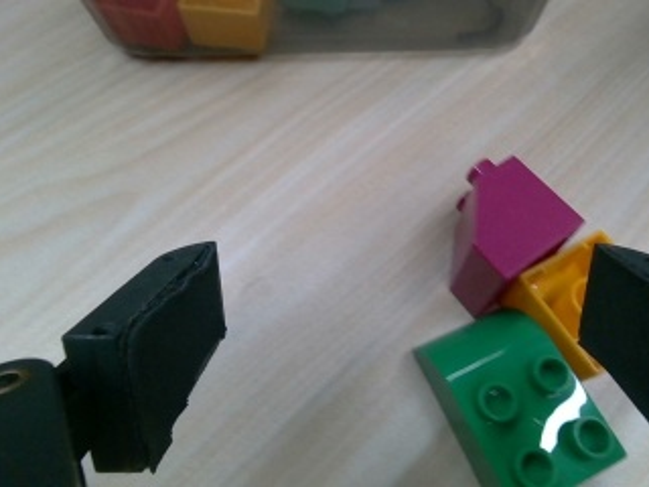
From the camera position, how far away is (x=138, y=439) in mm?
67

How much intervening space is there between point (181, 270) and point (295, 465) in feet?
0.234

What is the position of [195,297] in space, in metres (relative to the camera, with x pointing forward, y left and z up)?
(0.083, 0.023, -0.010)

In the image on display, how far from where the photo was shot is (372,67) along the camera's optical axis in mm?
197

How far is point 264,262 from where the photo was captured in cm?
15.3

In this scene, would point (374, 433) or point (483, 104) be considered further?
point (483, 104)

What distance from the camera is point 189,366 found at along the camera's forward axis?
8.1cm

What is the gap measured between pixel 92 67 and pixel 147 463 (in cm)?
19.1

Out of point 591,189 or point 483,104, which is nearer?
point 591,189

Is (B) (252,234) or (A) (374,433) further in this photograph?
(B) (252,234)

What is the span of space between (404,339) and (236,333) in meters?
0.053

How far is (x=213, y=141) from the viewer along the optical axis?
180mm

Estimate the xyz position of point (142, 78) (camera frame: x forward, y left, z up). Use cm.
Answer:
(20.0, 7.9, 7.2)

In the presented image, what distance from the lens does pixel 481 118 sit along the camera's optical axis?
17.9cm

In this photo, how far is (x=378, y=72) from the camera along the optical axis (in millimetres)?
195

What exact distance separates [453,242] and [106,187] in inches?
5.09

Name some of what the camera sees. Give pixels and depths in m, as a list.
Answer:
- green brick (522, 400): 0.105 m
- orange brick (556, 295): 0.121 m
- magenta brick (508, 230): 0.118 m

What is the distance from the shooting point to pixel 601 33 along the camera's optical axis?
0.202 meters
